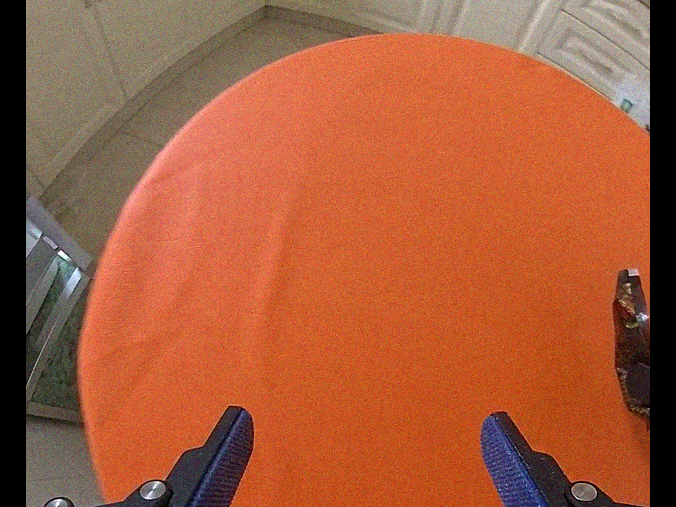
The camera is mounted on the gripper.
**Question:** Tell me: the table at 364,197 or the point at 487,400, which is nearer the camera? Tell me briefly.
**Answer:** That's the point at 487,400.

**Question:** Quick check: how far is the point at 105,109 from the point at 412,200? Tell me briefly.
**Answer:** About 58 in.

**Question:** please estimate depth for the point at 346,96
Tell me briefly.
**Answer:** About 11 in from the camera.

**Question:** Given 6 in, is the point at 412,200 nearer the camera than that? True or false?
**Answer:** false

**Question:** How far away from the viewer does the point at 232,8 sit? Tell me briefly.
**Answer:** Depth: 58 in.

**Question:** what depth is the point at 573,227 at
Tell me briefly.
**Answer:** The depth is 9 in.

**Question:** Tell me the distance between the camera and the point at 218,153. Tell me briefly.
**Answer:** Close to 9 in.

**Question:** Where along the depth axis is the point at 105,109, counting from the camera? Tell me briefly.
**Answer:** Approximately 48 in.

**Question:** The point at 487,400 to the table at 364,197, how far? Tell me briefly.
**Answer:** Around 5 in, point to point.

